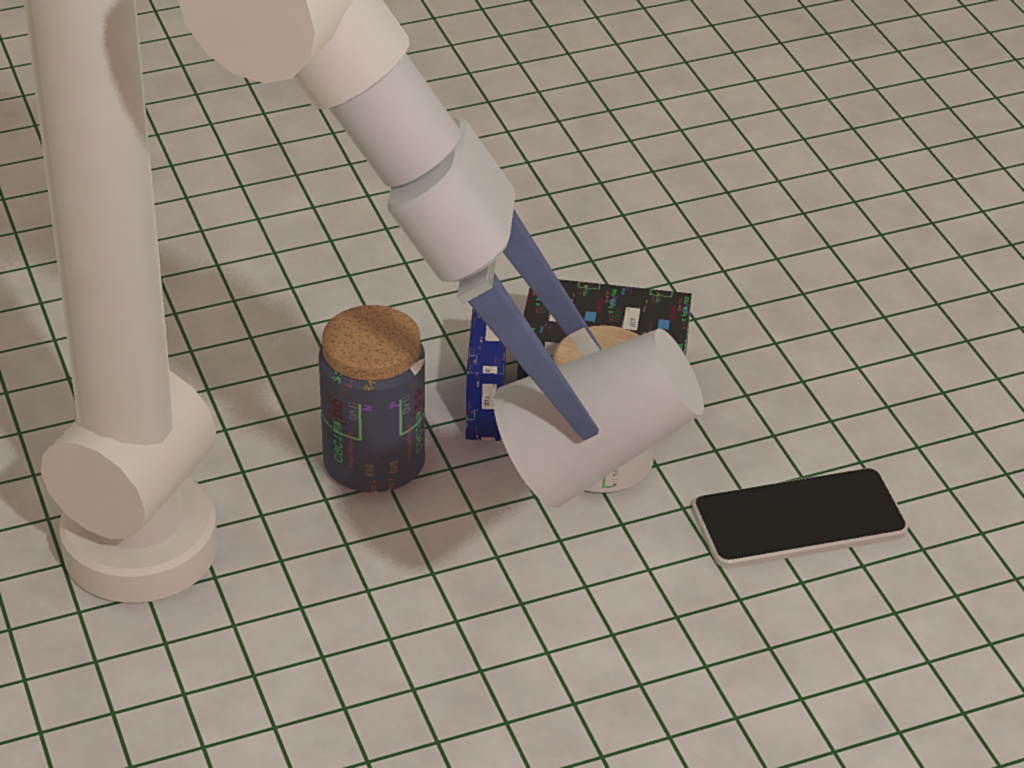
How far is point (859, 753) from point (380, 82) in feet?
1.983

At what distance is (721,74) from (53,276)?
66.6 cm

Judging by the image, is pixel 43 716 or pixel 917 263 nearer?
pixel 43 716

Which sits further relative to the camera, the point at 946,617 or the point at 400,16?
the point at 400,16

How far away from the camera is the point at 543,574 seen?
1714 millimetres

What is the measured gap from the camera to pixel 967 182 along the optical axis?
6.854 feet

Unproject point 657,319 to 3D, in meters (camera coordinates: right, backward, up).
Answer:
(0.114, -1.826, 0.051)

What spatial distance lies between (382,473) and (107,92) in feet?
1.448

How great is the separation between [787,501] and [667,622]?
15.3cm

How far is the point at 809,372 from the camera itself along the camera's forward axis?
189.0cm

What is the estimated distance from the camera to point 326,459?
177.3 centimetres

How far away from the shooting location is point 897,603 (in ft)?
5.577

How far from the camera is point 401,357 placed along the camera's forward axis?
1.695 meters

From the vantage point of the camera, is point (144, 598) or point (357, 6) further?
point (144, 598)

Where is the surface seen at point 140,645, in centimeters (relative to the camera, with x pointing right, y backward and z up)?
(-26.3, -165.3, -18.5)

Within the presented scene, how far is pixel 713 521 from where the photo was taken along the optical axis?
1.747 meters

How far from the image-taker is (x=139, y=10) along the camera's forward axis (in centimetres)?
227.1
